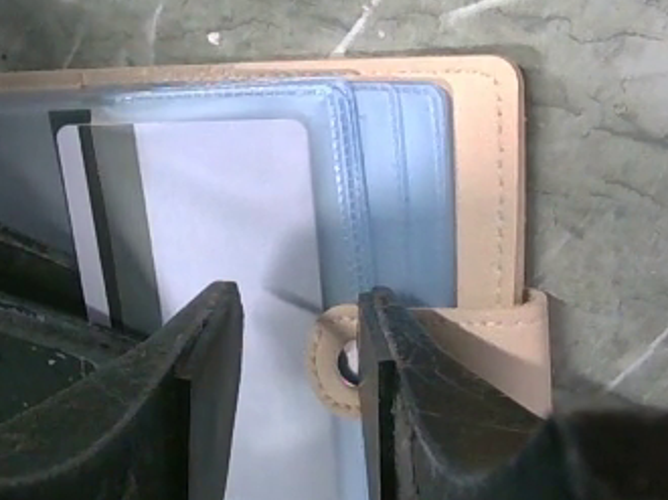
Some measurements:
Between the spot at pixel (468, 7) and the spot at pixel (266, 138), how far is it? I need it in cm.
about 4.5 centimetres
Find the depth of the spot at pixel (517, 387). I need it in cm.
about 14.5 centimetres
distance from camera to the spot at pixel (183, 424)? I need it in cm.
about 9.3 centimetres
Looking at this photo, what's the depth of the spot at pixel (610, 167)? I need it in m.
about 0.130 metres
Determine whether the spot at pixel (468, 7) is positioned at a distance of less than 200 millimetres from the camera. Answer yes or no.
yes
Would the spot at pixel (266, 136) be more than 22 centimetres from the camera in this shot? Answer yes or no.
no
